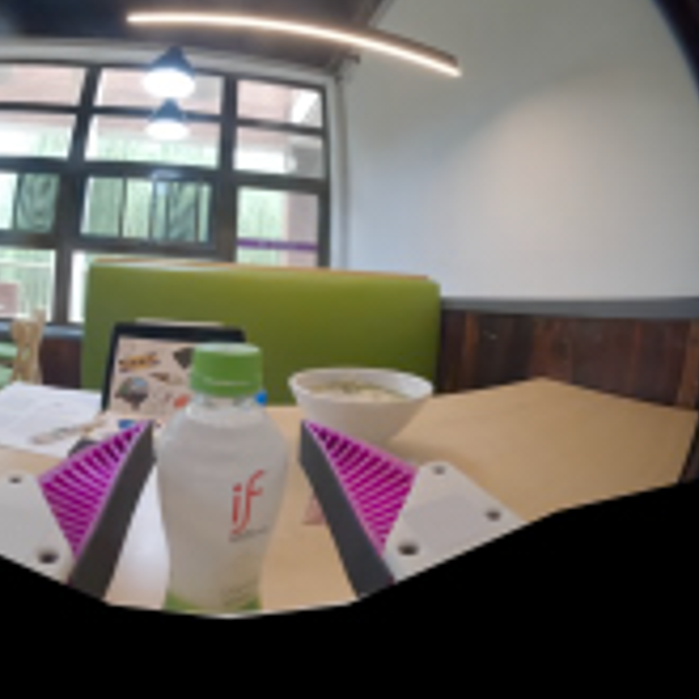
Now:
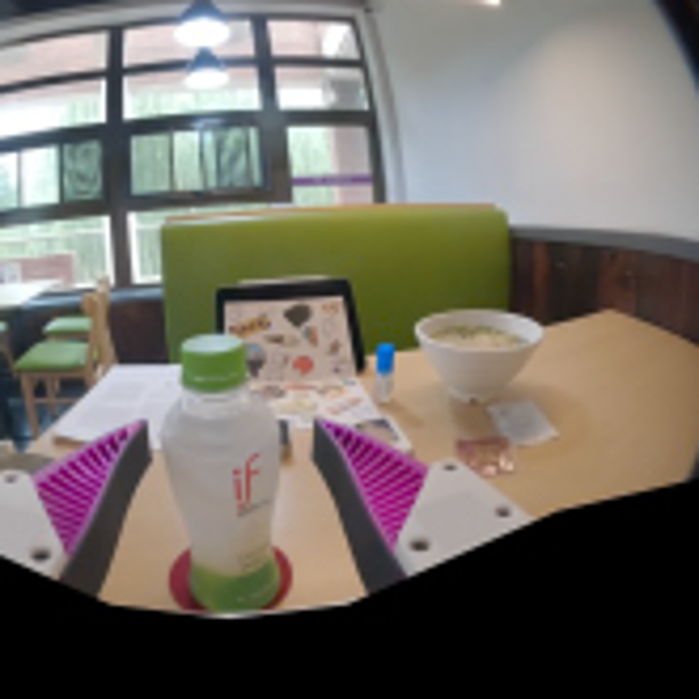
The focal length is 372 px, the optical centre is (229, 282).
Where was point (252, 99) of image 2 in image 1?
[212, 157]
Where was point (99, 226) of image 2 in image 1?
[47, 261]
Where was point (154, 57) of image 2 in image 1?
[126, 101]
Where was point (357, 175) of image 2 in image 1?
[304, 243]
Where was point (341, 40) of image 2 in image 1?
[308, 108]
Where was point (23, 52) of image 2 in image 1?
[6, 73]
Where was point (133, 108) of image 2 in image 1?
[100, 148]
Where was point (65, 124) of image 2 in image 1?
[32, 154]
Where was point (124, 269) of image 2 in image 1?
[63, 306]
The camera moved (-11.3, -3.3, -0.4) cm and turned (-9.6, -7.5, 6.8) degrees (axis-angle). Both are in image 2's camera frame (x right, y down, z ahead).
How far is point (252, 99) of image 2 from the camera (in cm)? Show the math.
Same point in image 1: (212, 157)
Lens distortion: too large to triangulate
Depth ≈ 280.1 cm
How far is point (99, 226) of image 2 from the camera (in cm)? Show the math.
Same point in image 1: (47, 261)
Lens distortion: too large to triangulate
Depth ≈ 290.2 cm
